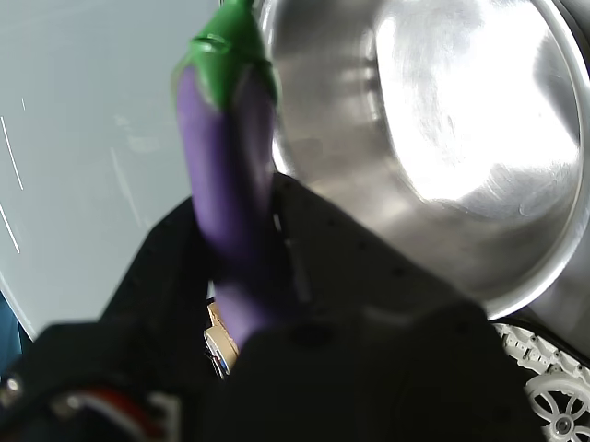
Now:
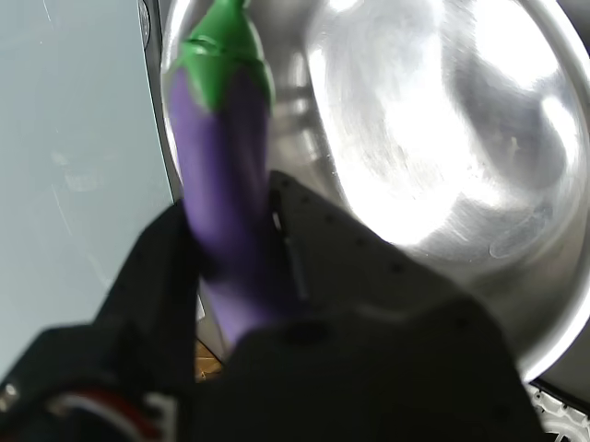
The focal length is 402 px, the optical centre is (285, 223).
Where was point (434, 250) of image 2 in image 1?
[474, 207]
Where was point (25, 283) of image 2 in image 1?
[86, 227]
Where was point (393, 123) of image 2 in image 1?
[444, 97]
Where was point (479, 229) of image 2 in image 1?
[511, 190]
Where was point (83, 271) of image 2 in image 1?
[144, 221]
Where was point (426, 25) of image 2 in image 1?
[473, 18]
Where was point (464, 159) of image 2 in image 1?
[500, 130]
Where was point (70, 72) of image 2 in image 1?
[151, 36]
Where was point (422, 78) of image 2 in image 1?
[469, 61]
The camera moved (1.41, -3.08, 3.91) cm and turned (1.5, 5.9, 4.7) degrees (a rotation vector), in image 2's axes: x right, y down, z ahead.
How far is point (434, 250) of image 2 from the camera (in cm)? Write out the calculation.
In image 1: (474, 207)
Lens distortion: too large to triangulate
Depth ~ 23.1 cm
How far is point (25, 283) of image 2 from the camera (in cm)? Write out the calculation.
In image 1: (86, 227)
Lens distortion: too large to triangulate
Depth ~ 37.0 cm
